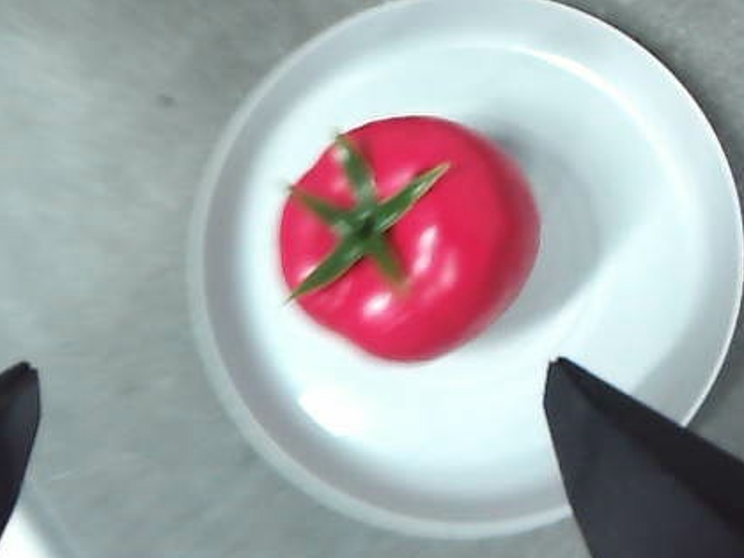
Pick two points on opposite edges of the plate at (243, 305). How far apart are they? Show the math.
Actual span ≈ 18.8 cm
Opposite edges: (240, 428), (684, 91)
Span in the image = √((684 − 240)² + (428 − 91)²) = 557 px
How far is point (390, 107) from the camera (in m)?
0.30
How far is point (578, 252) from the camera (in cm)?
27.0
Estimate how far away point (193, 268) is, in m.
0.30
